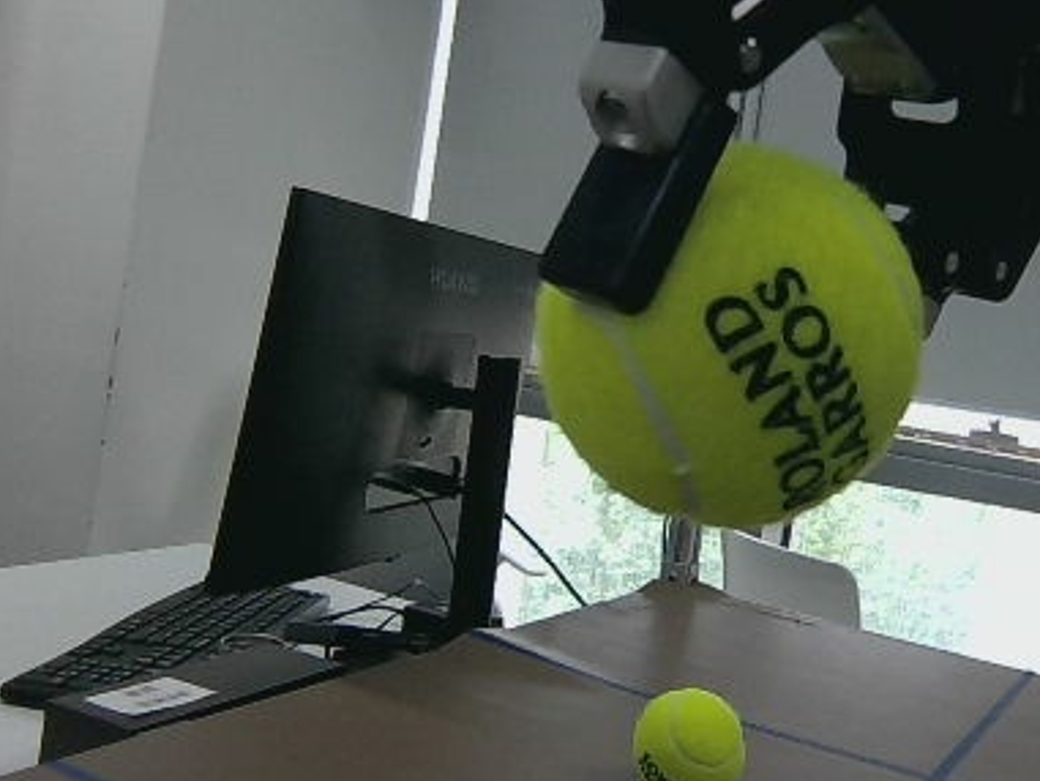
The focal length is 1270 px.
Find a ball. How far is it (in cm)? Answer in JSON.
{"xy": [730, 405], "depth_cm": 20.8}
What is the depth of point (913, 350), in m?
0.224
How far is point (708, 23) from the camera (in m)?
0.193
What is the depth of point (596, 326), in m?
0.209
